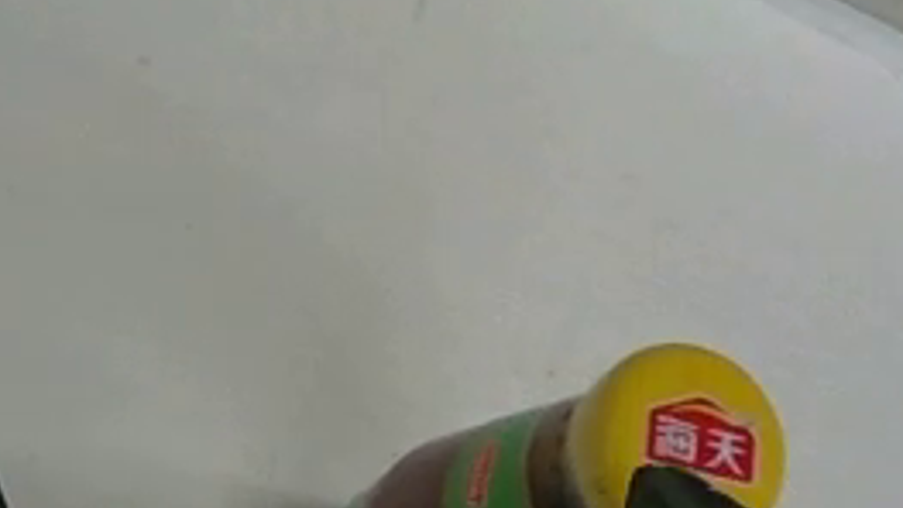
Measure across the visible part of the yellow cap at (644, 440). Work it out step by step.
Actual span: about 3.3 cm
Endpoints: (569, 452), (776, 419)
Span in pixels = sqrt((776 - 569)^2 + (452 - 419)^2) = 210 px
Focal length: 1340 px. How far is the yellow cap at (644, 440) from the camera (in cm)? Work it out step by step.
Depth = focal length * actual span / span in pixels = 1340 * 3.3 / 210 = 21.1 cm
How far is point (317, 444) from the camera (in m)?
0.39
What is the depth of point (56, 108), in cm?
40.5
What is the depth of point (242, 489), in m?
0.38
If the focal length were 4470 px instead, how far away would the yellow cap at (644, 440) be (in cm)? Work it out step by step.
Depth = focal length * actual span / span in pixels = 4470 * 3.3 / 210 = 70.2 cm
